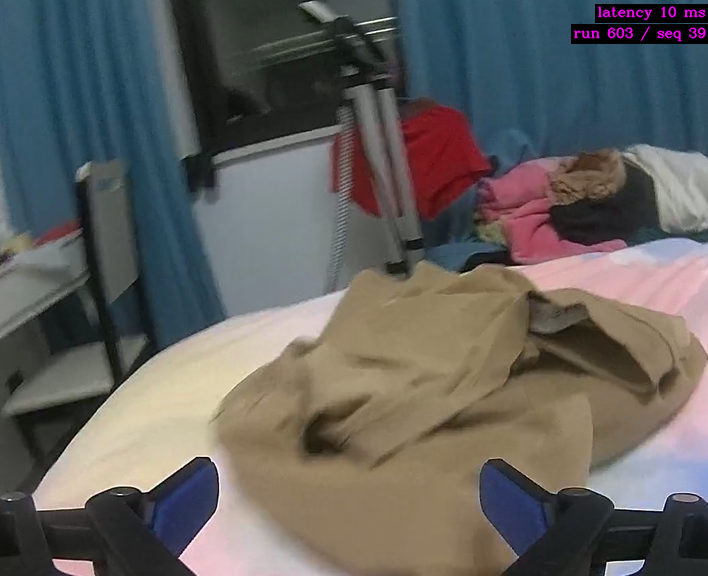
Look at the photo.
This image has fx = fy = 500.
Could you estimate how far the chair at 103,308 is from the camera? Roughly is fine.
43 inches
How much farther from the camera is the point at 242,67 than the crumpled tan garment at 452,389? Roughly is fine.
53 inches
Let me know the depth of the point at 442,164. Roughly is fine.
47 inches
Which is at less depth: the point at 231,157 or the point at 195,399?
the point at 195,399
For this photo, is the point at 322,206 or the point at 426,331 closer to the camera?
the point at 426,331
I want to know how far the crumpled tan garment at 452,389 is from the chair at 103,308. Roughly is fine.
40 inches
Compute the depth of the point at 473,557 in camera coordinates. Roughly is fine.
7 inches
